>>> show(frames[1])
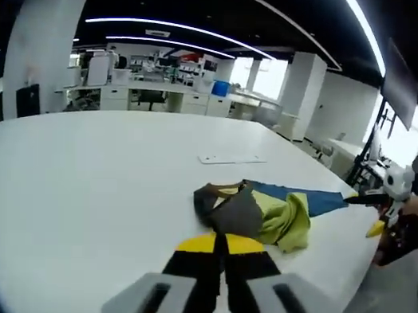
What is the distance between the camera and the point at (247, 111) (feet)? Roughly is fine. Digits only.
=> 11
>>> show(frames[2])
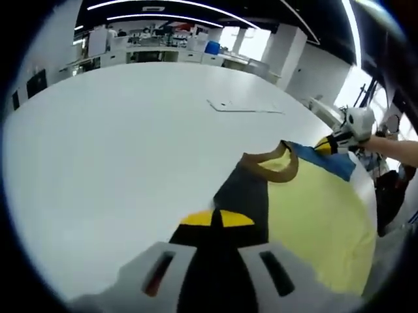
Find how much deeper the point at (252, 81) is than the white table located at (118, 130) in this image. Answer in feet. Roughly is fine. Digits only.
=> 2
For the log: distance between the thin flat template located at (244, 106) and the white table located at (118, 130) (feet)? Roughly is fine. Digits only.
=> 1
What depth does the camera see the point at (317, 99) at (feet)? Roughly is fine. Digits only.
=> 8
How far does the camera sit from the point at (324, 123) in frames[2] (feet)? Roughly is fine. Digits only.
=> 2
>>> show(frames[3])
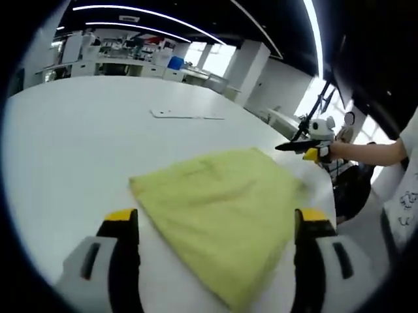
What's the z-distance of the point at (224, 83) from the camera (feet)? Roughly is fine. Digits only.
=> 8
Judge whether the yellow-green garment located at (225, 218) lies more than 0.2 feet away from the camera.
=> yes
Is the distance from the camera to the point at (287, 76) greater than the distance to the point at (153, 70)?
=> yes
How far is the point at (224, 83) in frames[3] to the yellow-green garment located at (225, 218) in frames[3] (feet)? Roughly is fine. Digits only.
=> 9
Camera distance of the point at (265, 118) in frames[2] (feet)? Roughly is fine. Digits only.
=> 1
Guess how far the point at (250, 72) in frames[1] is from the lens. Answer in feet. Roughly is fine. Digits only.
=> 20
